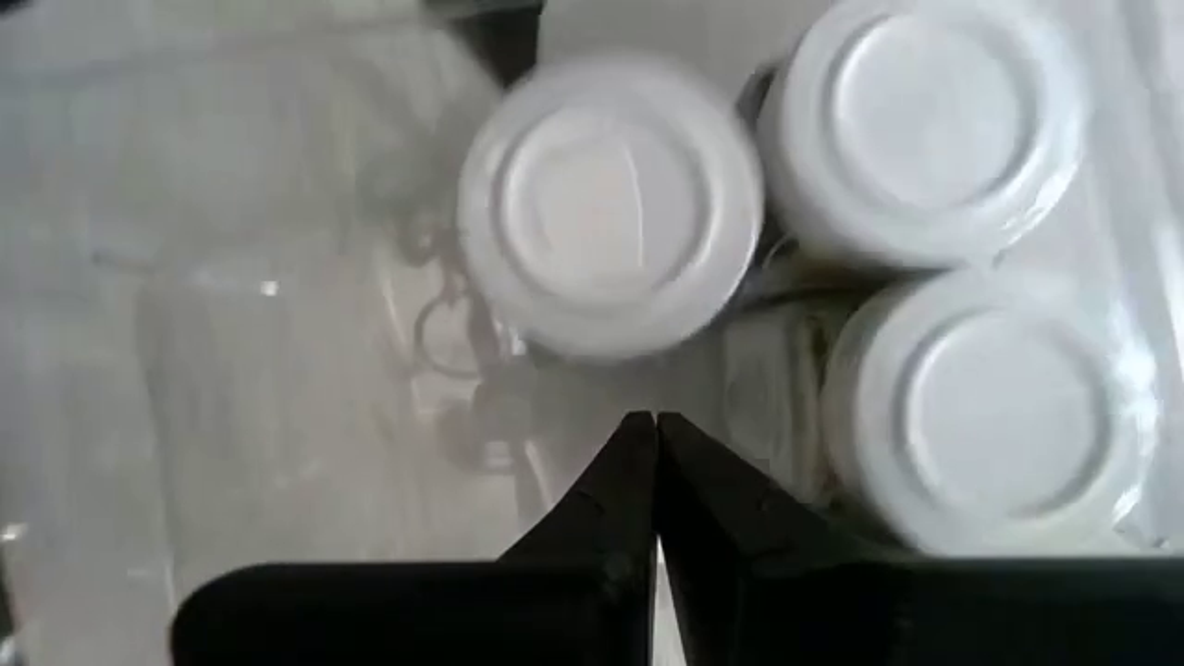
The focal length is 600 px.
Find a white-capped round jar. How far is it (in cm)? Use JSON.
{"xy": [927, 108], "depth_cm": 8.6}
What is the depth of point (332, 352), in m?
0.199
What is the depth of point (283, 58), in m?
0.203
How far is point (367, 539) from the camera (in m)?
0.197
